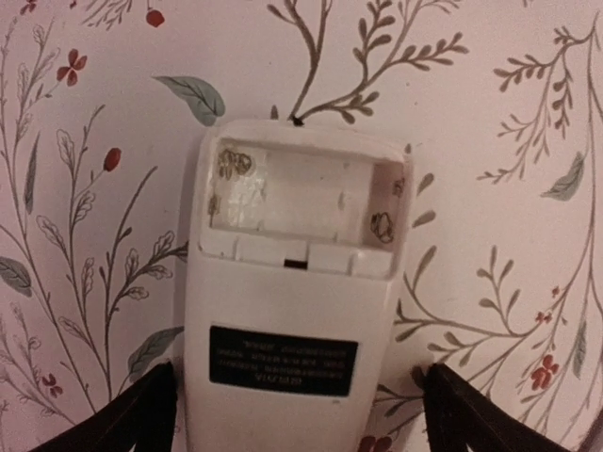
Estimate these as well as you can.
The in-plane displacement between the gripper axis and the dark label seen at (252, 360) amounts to 1 centimetre to the left and 2 centimetres up.
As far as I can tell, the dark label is 8 centimetres from the camera.
